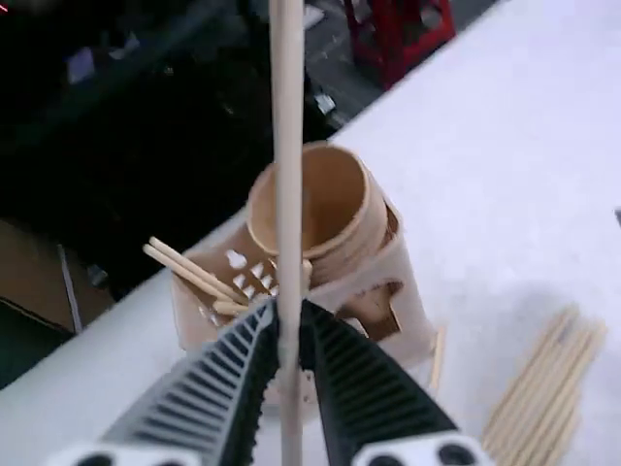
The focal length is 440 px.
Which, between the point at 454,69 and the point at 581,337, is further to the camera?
the point at 454,69

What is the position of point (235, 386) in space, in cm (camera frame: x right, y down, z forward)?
(-1.4, 3.5, 9.8)

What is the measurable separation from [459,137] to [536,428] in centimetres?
25.8

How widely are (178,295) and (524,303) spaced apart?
0.25 m

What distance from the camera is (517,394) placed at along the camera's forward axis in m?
0.31

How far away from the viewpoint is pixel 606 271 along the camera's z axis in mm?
329

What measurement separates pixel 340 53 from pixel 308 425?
155.2cm

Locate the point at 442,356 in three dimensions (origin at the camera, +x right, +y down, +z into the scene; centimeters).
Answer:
(10.7, 9.7, 33.4)

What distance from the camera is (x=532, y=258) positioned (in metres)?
0.35

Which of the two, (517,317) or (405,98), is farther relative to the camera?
(405,98)

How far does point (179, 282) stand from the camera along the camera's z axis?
0.28 m

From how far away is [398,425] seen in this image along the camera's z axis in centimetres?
8.7

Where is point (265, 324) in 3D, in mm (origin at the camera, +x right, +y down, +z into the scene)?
(-10, 26, 120)

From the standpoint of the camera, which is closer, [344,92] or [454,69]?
[454,69]

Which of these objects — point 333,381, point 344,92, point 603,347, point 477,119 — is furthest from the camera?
point 344,92

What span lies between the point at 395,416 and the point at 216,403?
37mm

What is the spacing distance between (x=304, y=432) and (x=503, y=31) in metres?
0.45

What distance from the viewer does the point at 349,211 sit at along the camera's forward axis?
28.2 cm

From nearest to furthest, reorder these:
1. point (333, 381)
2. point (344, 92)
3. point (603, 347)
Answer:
point (333, 381) → point (603, 347) → point (344, 92)

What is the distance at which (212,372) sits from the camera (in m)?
0.10

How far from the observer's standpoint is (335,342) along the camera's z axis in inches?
4.51

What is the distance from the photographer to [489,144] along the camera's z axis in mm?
413

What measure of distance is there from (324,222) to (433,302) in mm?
127
